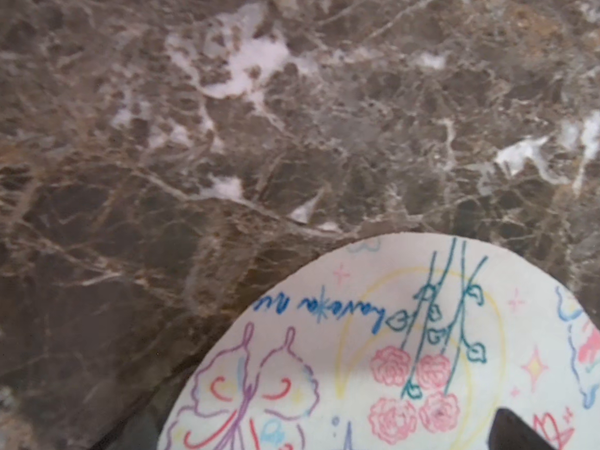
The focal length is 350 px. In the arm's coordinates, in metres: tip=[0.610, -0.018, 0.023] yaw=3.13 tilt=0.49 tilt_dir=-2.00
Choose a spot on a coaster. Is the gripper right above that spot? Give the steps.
Coaster: pixel (327, 431)
Going straight down, the gripper lands at: (319, 414)
Offset right in the image ≈ 0.002 m
Offset up in the image ≈ -0.005 m
Image right, in the arm's axes = (cos(yaw), sin(yaw)) = (cos(3.13), sin(3.13)) = (-1.000, 0.012)
Image up, in the arm's axes = (-sin(yaw), cos(yaw)) = (-0.012, -1.000)
Move = offset right × image right + offset up × image up = 0.002 × (-1.000, 0.012) + (-0.005) × (-0.012, -1.000) = (-0.002, 0.005) m
Goal = tip + move = (0.610, -0.018) + (-0.002, 0.005) = (0.608, -0.013) m
Length of the move = √((-0.002)² + 0.005²) = 0.005 m
Lined up (within 0.02 m)? 0.005 < 0.02, so yes
